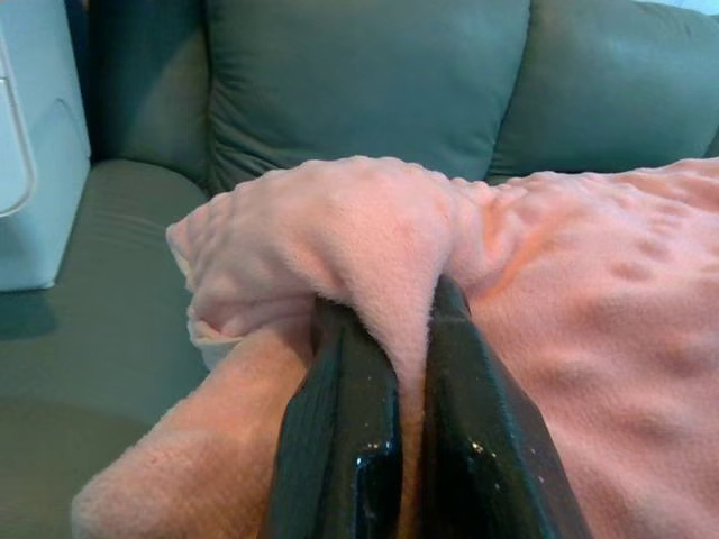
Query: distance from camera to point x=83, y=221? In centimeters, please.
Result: 54.5 centimeters.
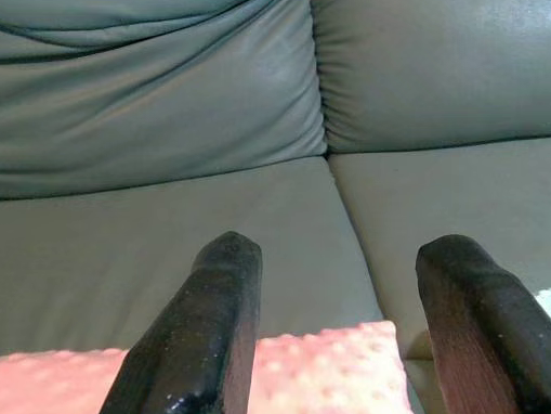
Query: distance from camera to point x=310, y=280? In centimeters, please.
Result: 39.8 centimeters.
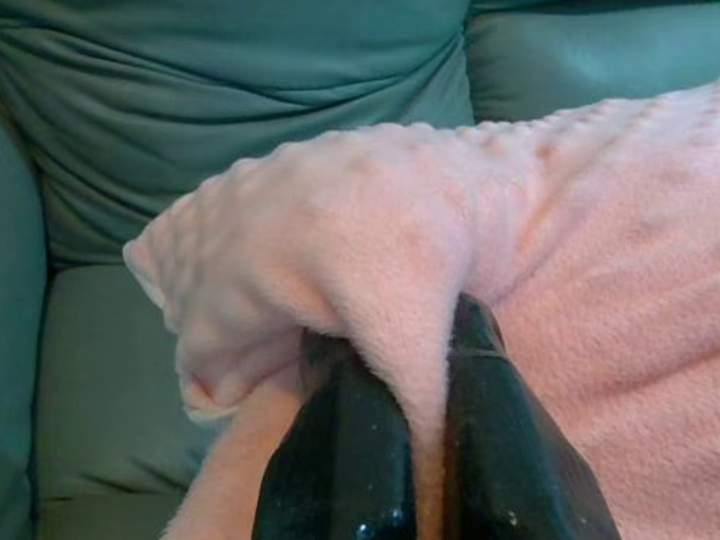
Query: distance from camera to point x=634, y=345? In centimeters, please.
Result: 9.4 centimeters.
